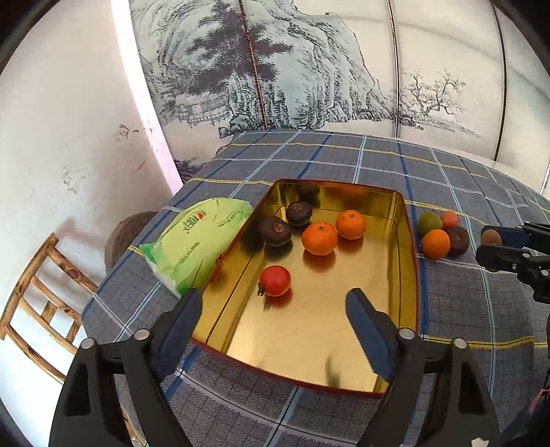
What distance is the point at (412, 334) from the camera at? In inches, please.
roughly 2.5 in
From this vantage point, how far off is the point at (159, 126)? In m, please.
roughly 0.785 m
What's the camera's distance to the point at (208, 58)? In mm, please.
roughly 550 mm
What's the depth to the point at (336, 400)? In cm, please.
roughly 12.9 cm
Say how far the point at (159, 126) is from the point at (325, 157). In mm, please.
roughly 798 mm
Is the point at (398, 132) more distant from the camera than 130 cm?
no
